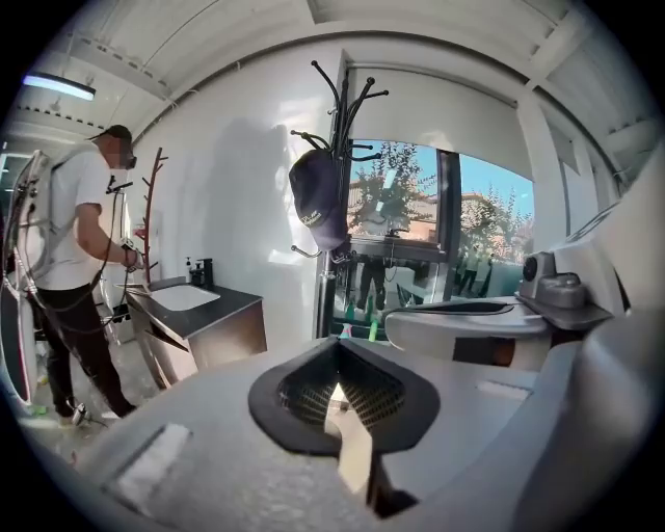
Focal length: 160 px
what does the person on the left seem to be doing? they seem to be standing by the sink, handling some gear with cables.
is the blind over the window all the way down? no, it's only partly lowered, so you can see outside.
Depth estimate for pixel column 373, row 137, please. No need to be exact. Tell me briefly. Maybe 783 mm.
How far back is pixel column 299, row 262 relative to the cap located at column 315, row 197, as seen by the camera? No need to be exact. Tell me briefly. by 374 mm
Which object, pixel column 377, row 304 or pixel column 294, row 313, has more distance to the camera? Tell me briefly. Probably pixel column 377, row 304.
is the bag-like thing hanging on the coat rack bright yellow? no, it's dark navy
